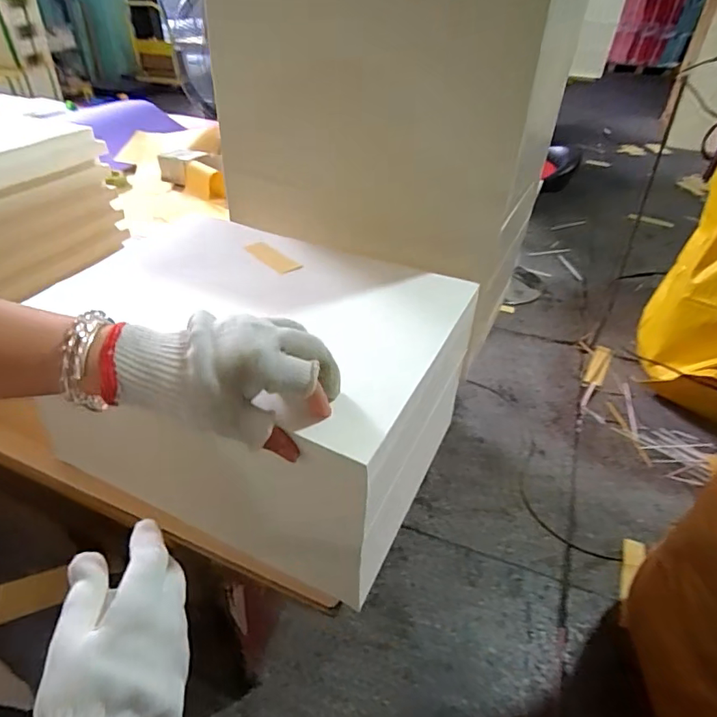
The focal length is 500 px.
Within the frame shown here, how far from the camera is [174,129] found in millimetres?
1451

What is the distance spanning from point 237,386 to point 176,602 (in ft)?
0.481

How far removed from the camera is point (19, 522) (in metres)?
1.411

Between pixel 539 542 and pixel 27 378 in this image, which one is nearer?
pixel 27 378

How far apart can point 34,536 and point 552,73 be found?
5.269 ft

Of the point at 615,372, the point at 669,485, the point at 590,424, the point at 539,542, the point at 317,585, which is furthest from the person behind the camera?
the point at 615,372

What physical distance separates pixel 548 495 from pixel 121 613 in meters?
1.490

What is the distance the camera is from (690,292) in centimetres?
166.1

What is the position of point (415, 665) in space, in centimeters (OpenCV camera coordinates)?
(13.4, 72.1, 118.4)

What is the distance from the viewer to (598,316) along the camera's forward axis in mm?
2242

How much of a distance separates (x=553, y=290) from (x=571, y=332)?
1.321 feet

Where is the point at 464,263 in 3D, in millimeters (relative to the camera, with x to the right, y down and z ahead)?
(130, -116, 615)

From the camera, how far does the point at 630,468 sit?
165.3cm

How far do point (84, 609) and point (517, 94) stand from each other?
1.892 feet

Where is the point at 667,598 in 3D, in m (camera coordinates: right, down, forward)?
(0.639, 0.497, 1.041)

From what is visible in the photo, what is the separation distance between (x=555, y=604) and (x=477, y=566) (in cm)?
21.2

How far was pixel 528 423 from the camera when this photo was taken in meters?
1.826

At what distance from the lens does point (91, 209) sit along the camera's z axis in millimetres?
741

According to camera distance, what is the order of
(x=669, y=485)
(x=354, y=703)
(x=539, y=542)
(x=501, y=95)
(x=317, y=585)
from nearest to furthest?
(x=317, y=585) → (x=501, y=95) → (x=354, y=703) → (x=539, y=542) → (x=669, y=485)

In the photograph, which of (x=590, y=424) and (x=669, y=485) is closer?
(x=669, y=485)

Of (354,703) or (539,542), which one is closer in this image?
(354,703)

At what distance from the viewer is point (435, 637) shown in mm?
1239

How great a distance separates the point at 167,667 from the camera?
0.292 meters
